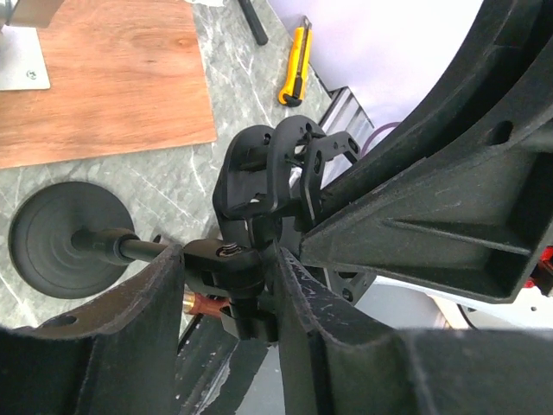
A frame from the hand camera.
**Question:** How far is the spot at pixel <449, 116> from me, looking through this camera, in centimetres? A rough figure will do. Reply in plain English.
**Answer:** In this image, the depth of the spot at pixel <449, 116> is roughly 15 centimetres.

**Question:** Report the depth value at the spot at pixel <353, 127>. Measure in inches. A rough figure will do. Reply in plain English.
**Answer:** The depth of the spot at pixel <353, 127> is 25 inches.

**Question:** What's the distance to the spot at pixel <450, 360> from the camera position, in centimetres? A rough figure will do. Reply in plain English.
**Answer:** From the lens, the spot at pixel <450, 360> is about 3 centimetres away.

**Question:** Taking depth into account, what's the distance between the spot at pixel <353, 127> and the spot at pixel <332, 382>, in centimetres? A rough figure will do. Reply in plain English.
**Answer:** The real-world distance between the spot at pixel <353, 127> and the spot at pixel <332, 382> is approximately 62 centimetres.

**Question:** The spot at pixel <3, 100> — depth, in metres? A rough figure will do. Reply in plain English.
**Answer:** The range from the camera to the spot at pixel <3, 100> is 0.29 metres.

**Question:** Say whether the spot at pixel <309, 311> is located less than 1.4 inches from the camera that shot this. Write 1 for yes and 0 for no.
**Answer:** 0

